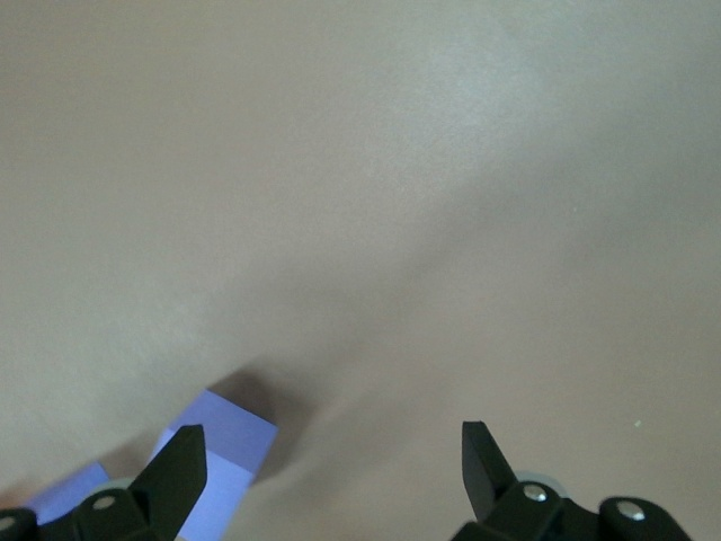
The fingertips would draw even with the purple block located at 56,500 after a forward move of 0.113 m.
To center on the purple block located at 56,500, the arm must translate left.
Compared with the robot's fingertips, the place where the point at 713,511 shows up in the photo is lower.
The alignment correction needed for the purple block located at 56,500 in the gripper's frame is 0.191 m to the left and 0.106 m down.
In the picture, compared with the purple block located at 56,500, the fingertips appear higher.
